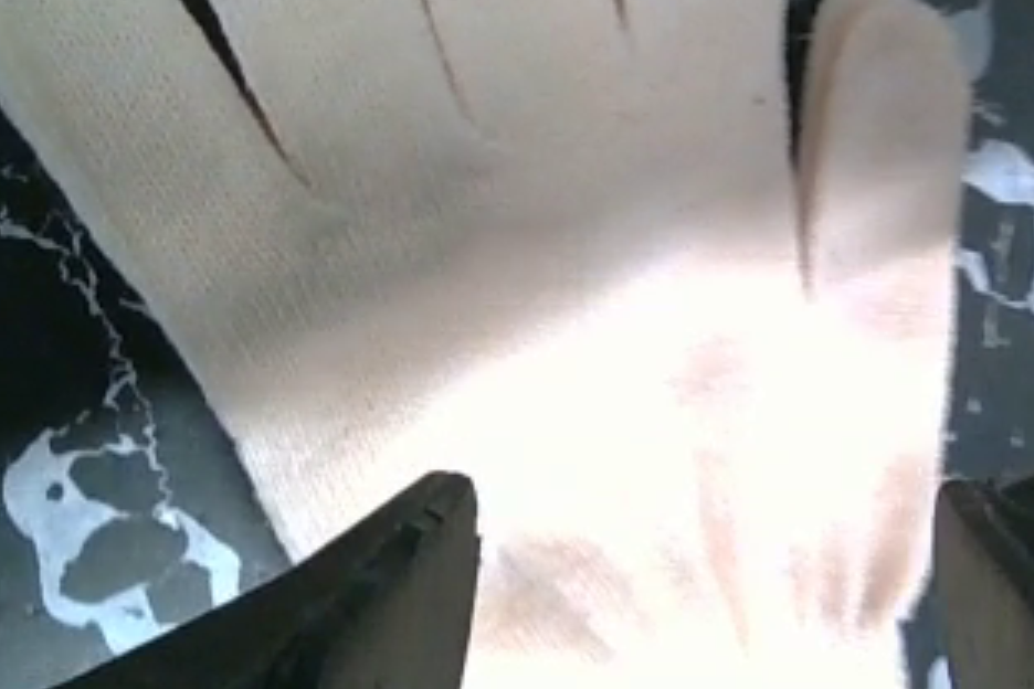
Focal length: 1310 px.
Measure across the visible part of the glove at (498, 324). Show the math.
True span ≈ 14.2 cm
Endpoints: (252, 484), (948, 35)
Apparent span = √((948 - 252)² + (484 - 35)²) = 828 px
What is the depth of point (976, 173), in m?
0.257
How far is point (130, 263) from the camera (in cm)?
17.6
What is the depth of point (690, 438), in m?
0.218
